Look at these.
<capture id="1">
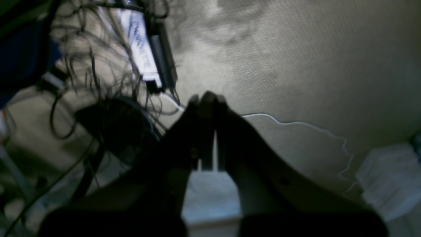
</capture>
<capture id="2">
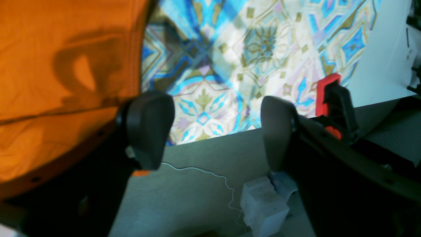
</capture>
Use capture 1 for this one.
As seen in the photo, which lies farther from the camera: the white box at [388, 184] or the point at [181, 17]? the white box at [388, 184]
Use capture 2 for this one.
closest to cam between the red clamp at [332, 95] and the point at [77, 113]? the point at [77, 113]
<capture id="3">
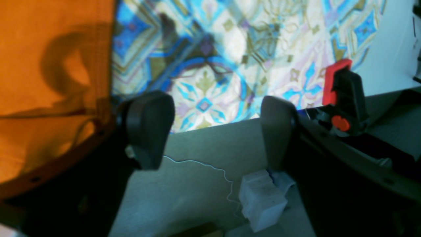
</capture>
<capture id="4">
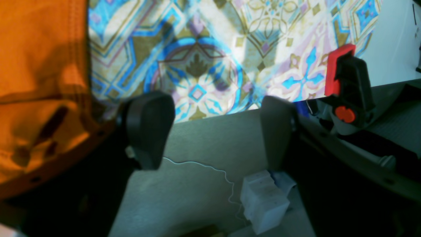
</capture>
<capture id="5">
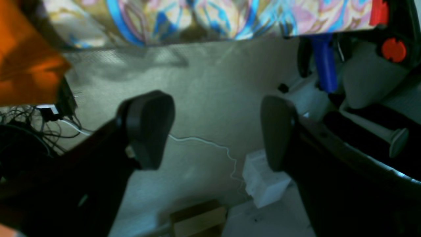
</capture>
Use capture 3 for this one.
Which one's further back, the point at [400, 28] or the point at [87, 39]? the point at [400, 28]
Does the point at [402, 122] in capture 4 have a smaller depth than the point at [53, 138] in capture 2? no
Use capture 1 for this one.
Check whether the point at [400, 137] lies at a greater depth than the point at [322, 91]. yes
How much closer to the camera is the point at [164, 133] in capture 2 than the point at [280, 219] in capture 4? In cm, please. 155.6 cm
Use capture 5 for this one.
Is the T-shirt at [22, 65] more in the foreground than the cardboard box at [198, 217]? yes
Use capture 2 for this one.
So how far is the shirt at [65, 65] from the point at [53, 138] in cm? 4.9 cm
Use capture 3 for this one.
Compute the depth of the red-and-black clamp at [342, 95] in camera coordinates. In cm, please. 21.0 cm
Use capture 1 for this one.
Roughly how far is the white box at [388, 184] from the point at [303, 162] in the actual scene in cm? 51.8 cm
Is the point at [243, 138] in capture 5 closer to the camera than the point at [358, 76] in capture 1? no
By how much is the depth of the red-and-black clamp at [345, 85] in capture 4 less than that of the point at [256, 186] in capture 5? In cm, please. 143.2 cm
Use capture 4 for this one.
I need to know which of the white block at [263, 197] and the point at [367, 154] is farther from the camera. the white block at [263, 197]
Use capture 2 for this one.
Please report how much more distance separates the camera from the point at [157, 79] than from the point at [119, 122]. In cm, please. 6.5 cm
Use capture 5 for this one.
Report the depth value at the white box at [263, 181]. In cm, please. 152.6 cm
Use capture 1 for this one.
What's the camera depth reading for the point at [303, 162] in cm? 118.3 cm
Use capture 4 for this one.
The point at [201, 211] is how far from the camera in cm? 163.1 cm
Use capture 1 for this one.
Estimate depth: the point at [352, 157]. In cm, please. 120.5 cm
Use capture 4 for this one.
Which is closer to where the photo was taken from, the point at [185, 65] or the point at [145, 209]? the point at [185, 65]
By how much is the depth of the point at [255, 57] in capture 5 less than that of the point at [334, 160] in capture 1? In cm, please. 16.4 cm
